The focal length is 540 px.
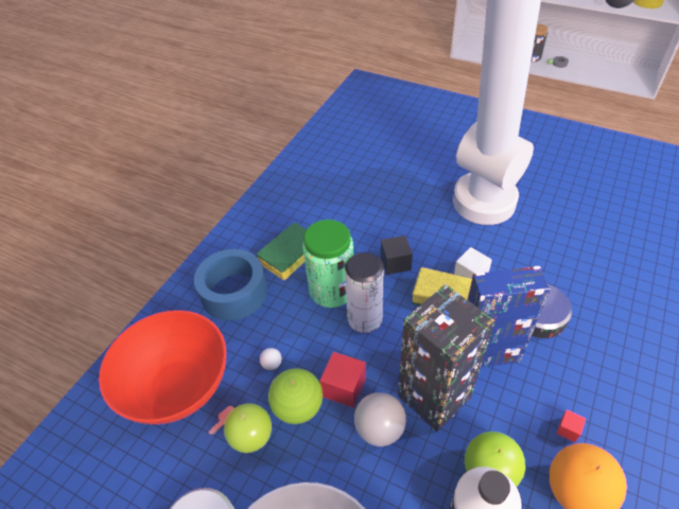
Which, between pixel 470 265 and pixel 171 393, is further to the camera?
pixel 470 265

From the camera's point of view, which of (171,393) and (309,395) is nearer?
(309,395)

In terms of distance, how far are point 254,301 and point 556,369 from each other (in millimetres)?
459

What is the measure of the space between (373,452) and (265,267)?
1.171ft

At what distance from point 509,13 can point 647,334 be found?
0.506 metres

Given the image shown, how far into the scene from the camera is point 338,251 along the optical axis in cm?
76.6

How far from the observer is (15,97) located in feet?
8.025

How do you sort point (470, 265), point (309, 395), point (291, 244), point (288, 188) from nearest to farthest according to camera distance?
point (309, 395)
point (470, 265)
point (291, 244)
point (288, 188)

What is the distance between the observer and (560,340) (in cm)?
80.4

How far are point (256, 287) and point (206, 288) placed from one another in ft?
0.251

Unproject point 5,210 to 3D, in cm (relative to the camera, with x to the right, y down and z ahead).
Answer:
(-119.3, -15.7, 196.7)

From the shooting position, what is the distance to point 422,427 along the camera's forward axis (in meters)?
0.728

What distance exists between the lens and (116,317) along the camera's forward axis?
1640mm

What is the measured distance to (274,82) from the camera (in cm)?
243.8

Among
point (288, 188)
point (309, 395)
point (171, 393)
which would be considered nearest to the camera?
point (309, 395)

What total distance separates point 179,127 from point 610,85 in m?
1.824

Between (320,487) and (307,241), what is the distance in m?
0.327

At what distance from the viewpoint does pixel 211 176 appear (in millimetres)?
2038

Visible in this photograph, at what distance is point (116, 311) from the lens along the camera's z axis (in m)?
1.655

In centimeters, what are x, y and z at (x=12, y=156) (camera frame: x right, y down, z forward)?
(-129.0, -38.6, 216.9)

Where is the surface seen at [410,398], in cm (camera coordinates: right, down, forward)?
(9.4, 19.3, 72.8)

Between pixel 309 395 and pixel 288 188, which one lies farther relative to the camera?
pixel 288 188

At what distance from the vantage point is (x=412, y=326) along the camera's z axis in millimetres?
606
